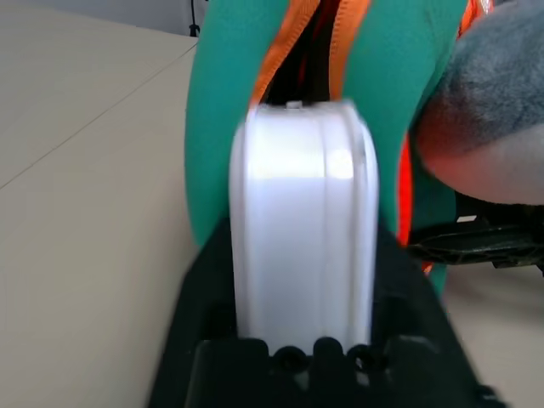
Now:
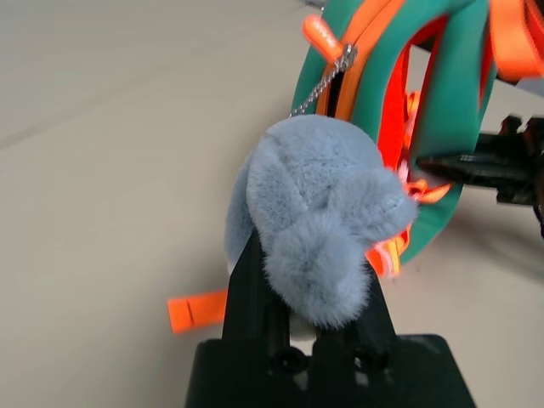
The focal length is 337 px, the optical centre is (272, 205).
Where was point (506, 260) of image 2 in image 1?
[489, 300]
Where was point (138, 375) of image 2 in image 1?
out of view
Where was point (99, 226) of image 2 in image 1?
out of view
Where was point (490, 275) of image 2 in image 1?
[481, 329]
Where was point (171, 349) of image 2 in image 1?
out of view
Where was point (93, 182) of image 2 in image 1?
out of view
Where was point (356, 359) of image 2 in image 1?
on the gripper
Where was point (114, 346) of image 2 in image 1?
out of view
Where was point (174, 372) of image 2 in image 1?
out of view
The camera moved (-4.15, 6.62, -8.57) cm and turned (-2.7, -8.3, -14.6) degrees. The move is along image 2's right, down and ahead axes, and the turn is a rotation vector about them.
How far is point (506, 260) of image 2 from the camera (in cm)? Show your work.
Same point in image 1: (489, 300)
Lens distortion: small
Without the rotation = (489, 300) rotated by (2.7, 8.3, 14.6) degrees = (527, 355)
Shift in y = 355 − 260 = 95 px
Pixels from centre = 355 − 205 = 150 px
Depth = (focal length × move down − pixels from centre × move ahead) ÷ shift = (337 × 6.62 − 150 × (-8.57)) ÷ 95 = (2230.94 − (-1285.5)) ÷ 95 = 3516.44 ÷ 95 = 37.0 cm
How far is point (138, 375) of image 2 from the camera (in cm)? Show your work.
Same point in image 1: out of view, so can't triangulate
Depth by eye ≈ 23.6 cm
